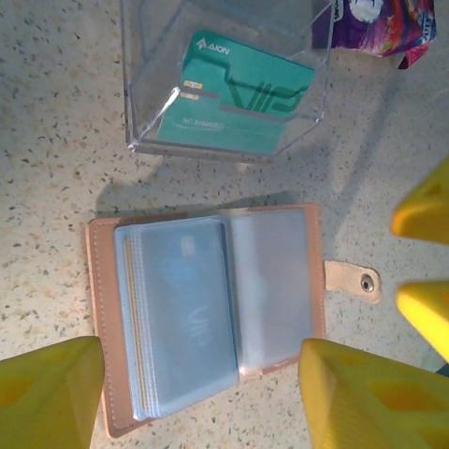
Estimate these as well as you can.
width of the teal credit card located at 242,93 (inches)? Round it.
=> 2 in
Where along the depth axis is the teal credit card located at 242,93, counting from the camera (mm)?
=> 192 mm
